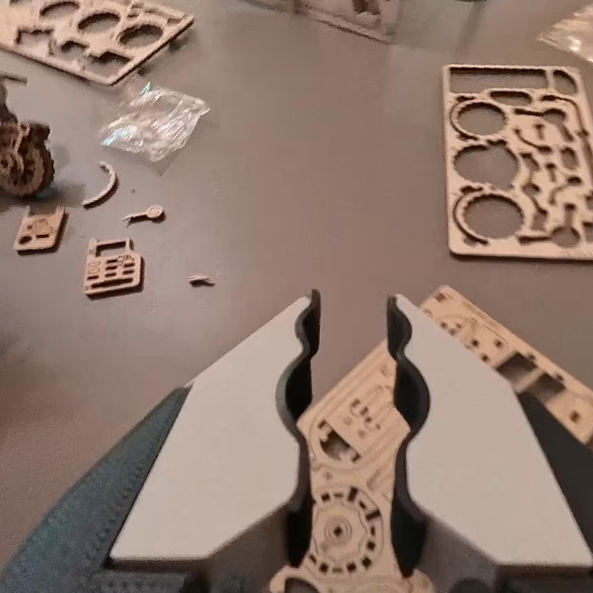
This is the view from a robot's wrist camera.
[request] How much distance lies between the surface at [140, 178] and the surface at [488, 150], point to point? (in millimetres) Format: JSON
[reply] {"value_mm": 210}
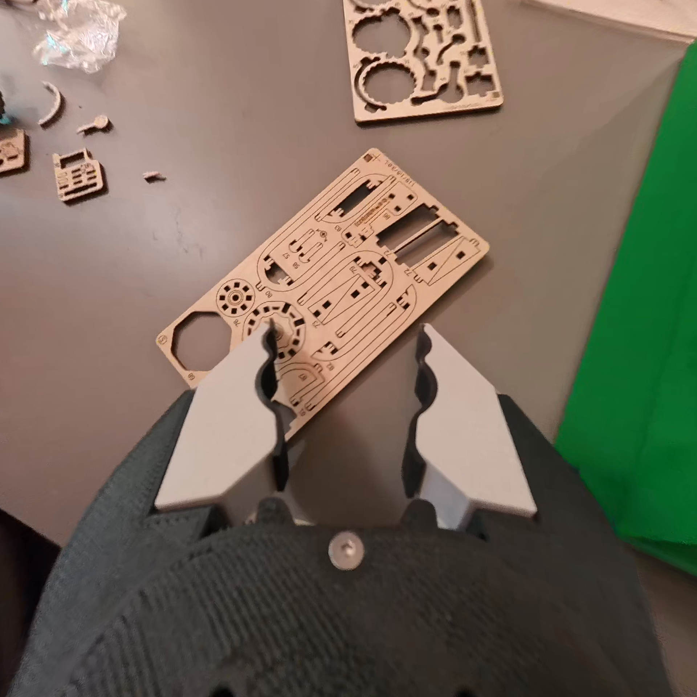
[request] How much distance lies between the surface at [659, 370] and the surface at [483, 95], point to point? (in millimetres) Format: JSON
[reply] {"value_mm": 186}
